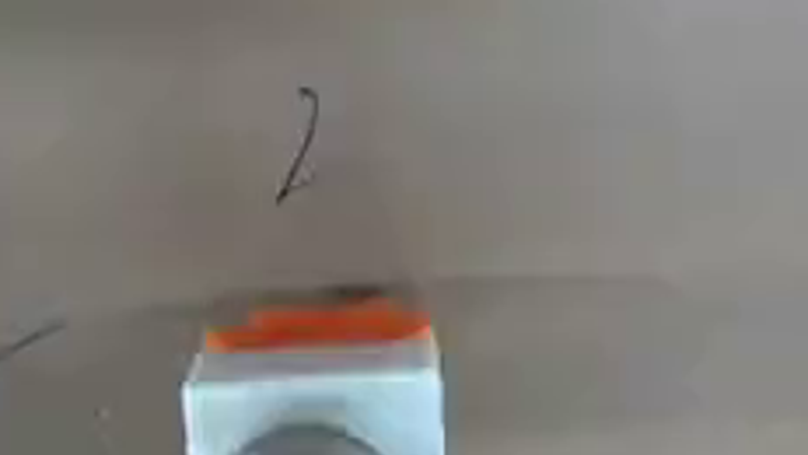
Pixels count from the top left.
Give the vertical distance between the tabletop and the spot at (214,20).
0 centimeters

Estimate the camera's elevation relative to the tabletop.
23 centimeters

